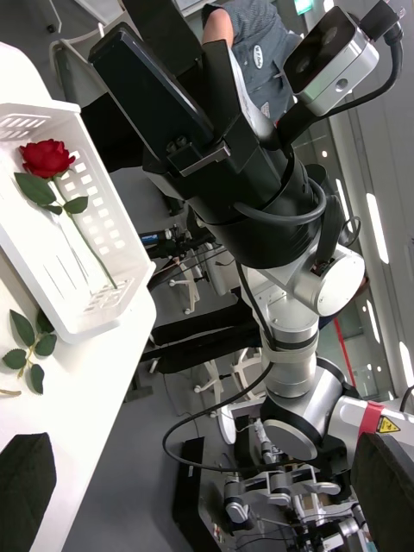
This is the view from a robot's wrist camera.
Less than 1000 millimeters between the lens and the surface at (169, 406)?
no
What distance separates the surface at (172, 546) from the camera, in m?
~1.968 meters
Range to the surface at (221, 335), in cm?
~195.4 centimeters
